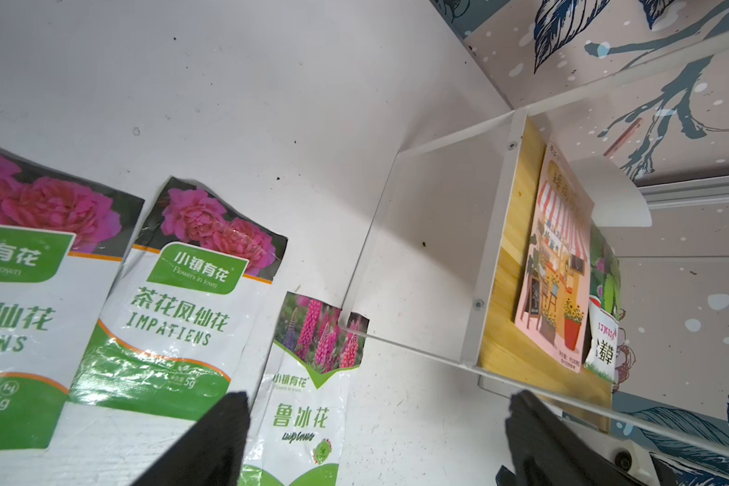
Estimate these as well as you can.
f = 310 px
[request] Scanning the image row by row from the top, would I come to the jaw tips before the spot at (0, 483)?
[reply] Yes.
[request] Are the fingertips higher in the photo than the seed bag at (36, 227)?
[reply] No.
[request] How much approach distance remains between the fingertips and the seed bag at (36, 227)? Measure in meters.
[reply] I'd say 0.102 meters.
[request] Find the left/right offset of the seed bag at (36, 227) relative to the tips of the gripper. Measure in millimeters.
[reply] Looks like 204 millimeters left.
